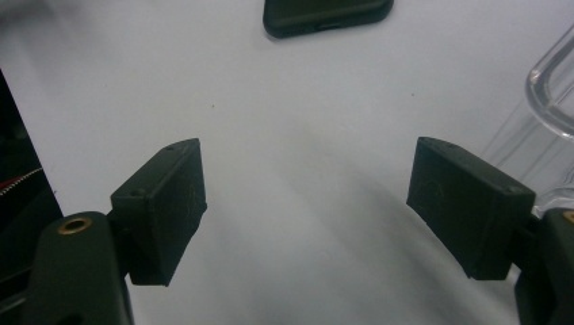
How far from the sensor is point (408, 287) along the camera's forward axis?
115 mm

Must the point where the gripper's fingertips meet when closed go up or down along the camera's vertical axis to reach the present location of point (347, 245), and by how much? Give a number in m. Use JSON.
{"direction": "down", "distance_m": 0.030}

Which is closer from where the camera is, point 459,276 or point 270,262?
point 459,276

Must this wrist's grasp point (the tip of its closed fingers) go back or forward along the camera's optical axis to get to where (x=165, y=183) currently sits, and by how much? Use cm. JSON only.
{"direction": "back", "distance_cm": 3.7}

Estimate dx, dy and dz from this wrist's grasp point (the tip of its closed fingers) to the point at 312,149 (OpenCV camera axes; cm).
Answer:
(0.4, -1.3, 3.7)

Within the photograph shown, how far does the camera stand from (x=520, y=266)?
2.62 inches

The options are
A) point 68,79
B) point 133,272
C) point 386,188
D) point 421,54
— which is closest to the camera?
point 133,272

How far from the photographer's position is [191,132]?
17.6 centimetres

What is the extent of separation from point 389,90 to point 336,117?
0.098ft

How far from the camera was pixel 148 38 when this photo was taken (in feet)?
0.729

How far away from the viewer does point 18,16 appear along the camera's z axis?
0.297 meters

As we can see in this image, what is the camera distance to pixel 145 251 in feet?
0.234

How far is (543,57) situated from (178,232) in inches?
6.60

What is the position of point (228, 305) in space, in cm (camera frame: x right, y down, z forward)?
(-2.6, 6.5, 13.3)

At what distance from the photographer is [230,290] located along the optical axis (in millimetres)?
135

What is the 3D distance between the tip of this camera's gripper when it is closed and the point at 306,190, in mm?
31

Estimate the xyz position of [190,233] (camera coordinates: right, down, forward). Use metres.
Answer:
(-0.030, 0.022, 0.091)

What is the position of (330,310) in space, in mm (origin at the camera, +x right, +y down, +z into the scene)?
(18, 61, 120)

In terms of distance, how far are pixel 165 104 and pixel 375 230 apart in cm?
14.9

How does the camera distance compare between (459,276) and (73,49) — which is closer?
(459,276)

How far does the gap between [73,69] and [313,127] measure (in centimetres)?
21.0

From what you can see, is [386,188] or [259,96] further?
[259,96]

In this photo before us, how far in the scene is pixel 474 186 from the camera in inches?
2.86

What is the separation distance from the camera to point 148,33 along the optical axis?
8.86 inches

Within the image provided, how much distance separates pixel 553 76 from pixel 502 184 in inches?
3.93

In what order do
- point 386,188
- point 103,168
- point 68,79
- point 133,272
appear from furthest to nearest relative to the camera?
point 68,79 → point 103,168 → point 386,188 → point 133,272

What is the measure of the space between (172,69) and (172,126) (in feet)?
0.152
